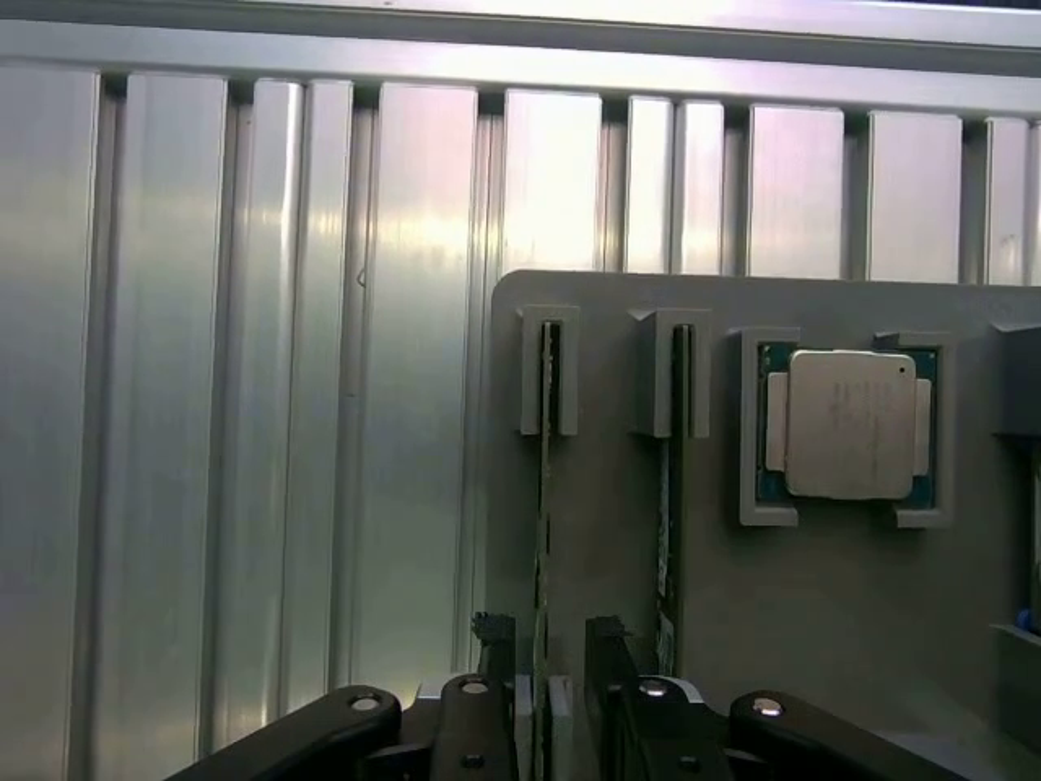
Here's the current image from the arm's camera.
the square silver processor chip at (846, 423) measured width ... 3.8 cm
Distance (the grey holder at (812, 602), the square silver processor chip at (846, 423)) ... 5.7 cm
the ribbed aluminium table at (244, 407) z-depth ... 20.0 cm
